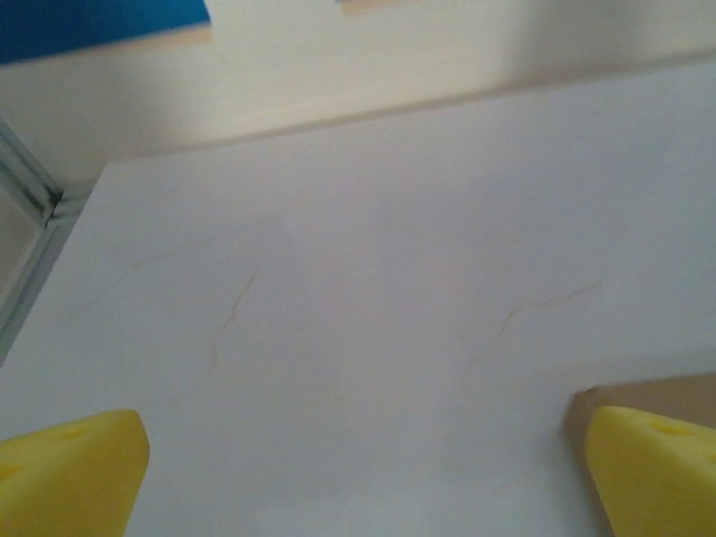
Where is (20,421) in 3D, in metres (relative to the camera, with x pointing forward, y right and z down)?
(0.317, -0.246, 0.112)

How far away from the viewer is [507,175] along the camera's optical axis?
411 millimetres

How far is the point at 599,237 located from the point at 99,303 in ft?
1.39

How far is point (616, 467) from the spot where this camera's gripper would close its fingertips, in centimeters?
4.9

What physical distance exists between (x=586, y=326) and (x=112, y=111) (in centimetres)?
51.3

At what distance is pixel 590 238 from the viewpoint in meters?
0.35

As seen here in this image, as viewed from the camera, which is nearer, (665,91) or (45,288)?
(45,288)

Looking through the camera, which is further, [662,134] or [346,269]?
[662,134]

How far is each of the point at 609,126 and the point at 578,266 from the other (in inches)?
7.65

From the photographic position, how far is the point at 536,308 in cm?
31.4

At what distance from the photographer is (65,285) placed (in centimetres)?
40.3

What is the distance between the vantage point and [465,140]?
0.46m

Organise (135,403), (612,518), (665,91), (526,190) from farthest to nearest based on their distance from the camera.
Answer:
(665,91)
(526,190)
(135,403)
(612,518)

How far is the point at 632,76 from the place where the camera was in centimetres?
48.8

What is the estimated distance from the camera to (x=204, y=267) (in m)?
0.39

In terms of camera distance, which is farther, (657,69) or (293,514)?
(657,69)

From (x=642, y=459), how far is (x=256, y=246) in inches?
14.06

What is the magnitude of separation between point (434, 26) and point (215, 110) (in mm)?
256

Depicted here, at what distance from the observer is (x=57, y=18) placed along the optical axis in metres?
0.41

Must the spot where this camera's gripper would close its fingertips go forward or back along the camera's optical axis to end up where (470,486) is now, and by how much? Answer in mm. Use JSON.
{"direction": "forward", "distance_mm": 152}

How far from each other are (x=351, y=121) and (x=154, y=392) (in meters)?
0.35

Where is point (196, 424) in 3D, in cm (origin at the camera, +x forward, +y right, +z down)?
(29.5, -11.0, 10.6)

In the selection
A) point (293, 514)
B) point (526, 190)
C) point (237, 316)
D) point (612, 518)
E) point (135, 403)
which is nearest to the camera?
point (612, 518)

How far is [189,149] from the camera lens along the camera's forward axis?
1.730 ft

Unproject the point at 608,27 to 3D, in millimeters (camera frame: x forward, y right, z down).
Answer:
(473, 271, -262)

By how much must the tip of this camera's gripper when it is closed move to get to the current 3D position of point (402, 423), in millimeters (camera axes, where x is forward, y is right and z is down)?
(181, 26, 63)

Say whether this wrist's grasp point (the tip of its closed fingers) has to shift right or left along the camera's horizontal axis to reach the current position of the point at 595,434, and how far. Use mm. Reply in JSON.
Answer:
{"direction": "right", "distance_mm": 48}
